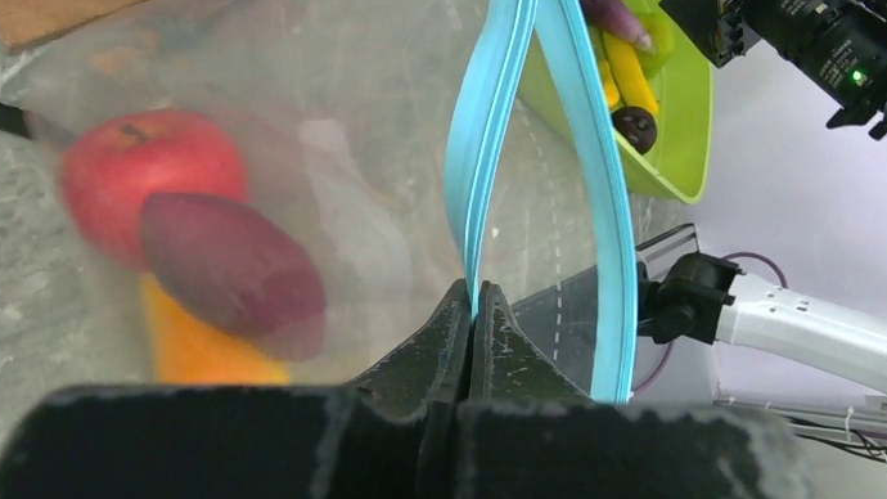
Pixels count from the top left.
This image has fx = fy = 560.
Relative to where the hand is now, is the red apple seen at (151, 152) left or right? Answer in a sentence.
For alignment with the red apple seen at (151, 152), the direction of travel is left.

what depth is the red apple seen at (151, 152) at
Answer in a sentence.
The camera sees the red apple seen at (151, 152) at a depth of 29.3 cm.

